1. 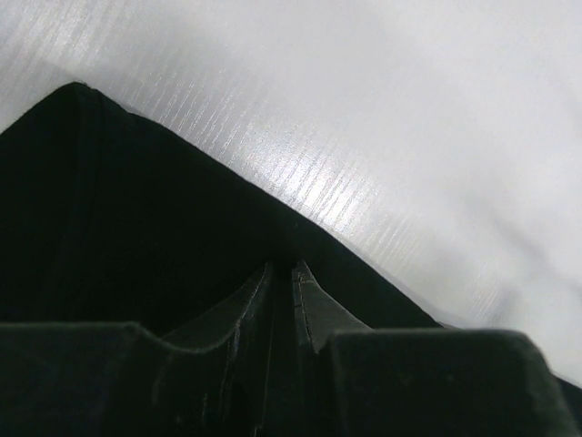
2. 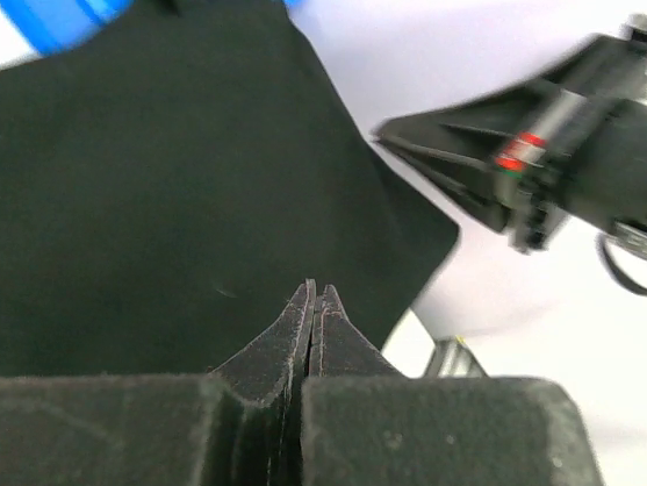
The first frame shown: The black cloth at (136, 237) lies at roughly 0.118 meters from the camera.
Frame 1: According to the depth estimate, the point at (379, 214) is 0.169 meters from the camera.
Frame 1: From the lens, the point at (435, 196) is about 0.179 meters away.
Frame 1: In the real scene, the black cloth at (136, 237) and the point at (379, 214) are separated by 0.106 meters, point to point.
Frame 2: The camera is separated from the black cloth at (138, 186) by 0.224 meters.
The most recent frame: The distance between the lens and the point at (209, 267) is 0.236 meters.
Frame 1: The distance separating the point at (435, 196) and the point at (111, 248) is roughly 0.147 meters.
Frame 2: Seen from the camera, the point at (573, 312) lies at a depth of 0.452 meters.
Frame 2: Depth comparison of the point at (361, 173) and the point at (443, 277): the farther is the point at (443, 277).
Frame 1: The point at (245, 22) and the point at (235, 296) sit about 0.091 meters from each other.
